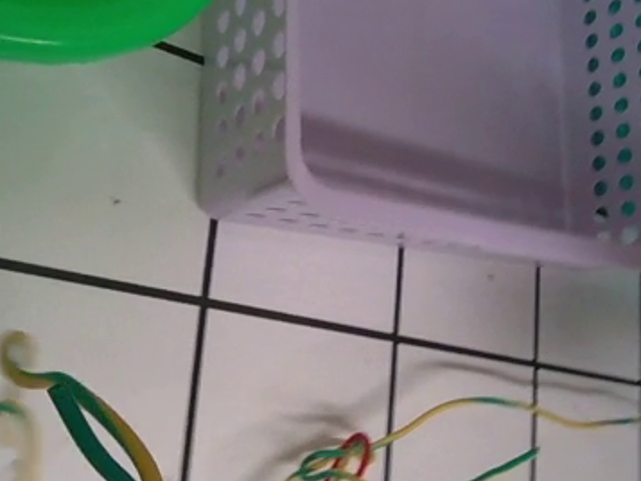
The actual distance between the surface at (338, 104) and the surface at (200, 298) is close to 5 inches.
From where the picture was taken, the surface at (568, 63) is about 17 inches away.
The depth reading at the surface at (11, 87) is 10 inches.
